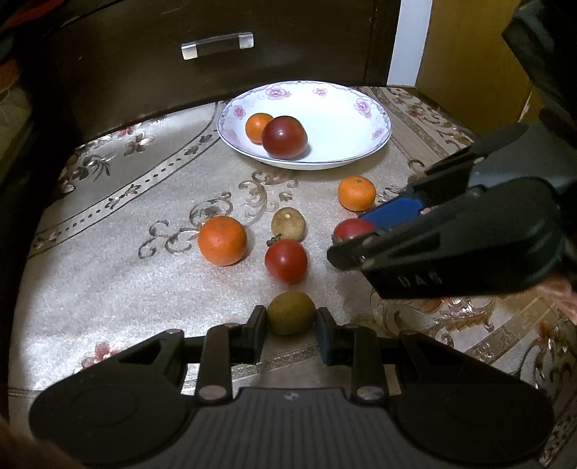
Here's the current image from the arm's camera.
Prompt: Verify: the patterned beige cloth located at column 108, row 281 has smaller depth from the camera than the small round olive-green fruit located at column 290, row 312. (yes/no)
Response: No.

Prompt: Tell me how far into the scene the round red tomato located at column 286, row 261 sits, measured from the camera.
Response: Around 166 mm.

Prompt: What's the range from the camera to the large orange mandarin located at column 223, row 240?
Response: Maybe 170 mm.

Prompt: Say the depth of the dull tan round fruit located at column 287, row 224.
Response: Roughly 183 mm from the viewpoint.

Prompt: which is nearer, the surface at column 282, row 147 or the surface at column 70, row 340
Response: The nearer one is the surface at column 70, row 340.

Prompt: which is deeper the surface at column 152, row 308 or the surface at column 179, row 233
Response: That would be the surface at column 179, row 233.

Prompt: nearer the camera? the surface at column 515, row 297 or the surface at column 172, row 120
Response: The surface at column 515, row 297 sits closer.

